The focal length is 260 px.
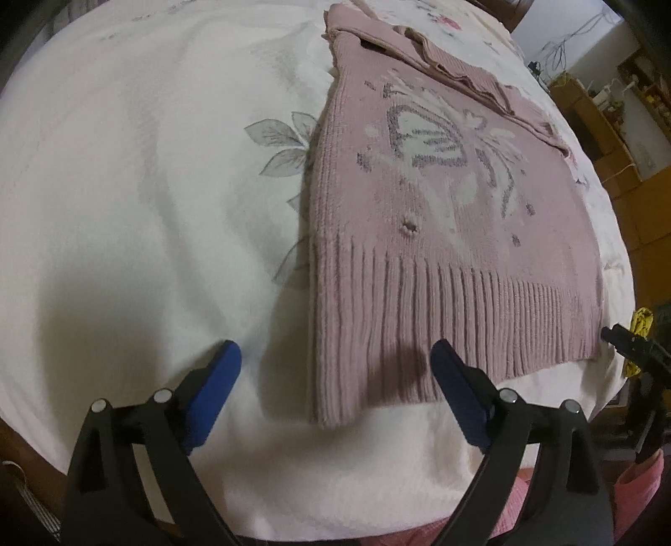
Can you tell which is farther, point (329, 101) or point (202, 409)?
point (329, 101)

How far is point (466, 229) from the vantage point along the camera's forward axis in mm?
160

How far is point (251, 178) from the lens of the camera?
0.408 ft

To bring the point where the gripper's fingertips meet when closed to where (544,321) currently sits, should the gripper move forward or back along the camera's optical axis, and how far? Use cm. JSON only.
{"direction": "forward", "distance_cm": 3.3}

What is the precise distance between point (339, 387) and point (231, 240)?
0.083 m

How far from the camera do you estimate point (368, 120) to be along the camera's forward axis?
0.160m

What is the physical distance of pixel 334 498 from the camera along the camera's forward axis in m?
0.096

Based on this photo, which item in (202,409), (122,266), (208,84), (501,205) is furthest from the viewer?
(501,205)

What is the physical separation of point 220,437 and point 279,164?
14.3 cm

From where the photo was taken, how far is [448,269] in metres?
0.144

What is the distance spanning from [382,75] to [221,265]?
0.764 feet

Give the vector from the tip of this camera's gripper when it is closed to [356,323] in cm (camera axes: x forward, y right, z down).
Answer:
(-1.4, 0.9, -1.4)

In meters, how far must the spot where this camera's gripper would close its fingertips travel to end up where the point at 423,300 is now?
0.051

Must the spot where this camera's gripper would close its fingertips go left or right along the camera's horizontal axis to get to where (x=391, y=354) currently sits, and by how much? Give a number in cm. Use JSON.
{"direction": "right", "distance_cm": 2.7}

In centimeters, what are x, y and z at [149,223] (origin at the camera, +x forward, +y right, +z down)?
(10.0, -9.3, -2.6)

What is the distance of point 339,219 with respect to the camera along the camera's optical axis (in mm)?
128

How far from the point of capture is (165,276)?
99 mm

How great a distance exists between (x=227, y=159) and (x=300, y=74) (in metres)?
0.110

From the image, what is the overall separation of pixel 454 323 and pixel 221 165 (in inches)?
6.18

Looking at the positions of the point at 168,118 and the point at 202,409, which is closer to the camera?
the point at 202,409

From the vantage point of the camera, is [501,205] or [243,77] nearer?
[243,77]

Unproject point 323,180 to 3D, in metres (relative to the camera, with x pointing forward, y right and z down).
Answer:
(0.132, -0.008, -0.052)

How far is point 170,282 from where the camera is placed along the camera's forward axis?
3.91 inches

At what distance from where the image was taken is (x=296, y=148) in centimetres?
13.8

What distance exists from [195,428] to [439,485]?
154 mm

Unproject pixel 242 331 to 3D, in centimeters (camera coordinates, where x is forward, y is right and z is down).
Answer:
(10.6, -4.2, 2.4)

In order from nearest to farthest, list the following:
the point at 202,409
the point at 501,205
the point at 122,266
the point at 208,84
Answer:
the point at 202,409 < the point at 122,266 < the point at 208,84 < the point at 501,205
